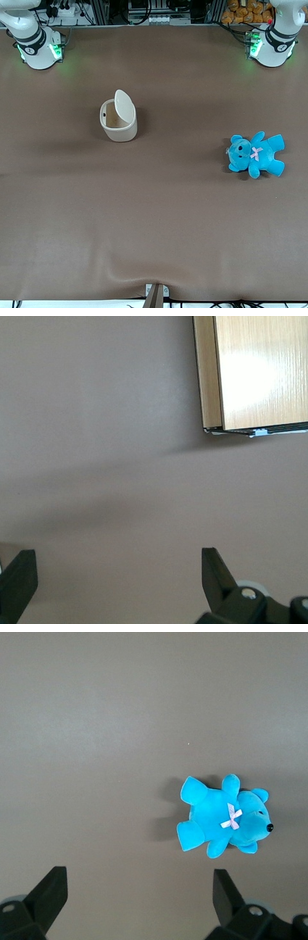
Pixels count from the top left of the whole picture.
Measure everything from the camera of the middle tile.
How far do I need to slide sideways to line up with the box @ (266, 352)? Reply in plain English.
Measured sideways from the fingers, the position of the box @ (266, 352) is 8.2 in to the right.
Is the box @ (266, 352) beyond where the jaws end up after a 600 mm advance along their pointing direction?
no
